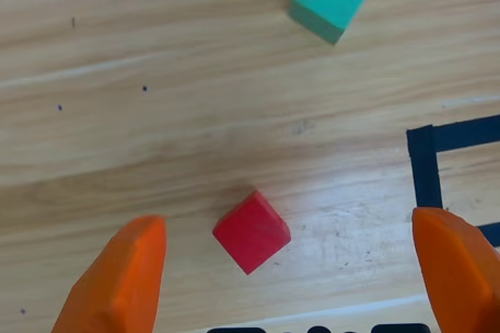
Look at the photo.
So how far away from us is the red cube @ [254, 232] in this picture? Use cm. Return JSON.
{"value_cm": 29.7}
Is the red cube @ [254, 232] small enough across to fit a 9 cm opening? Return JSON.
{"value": true}
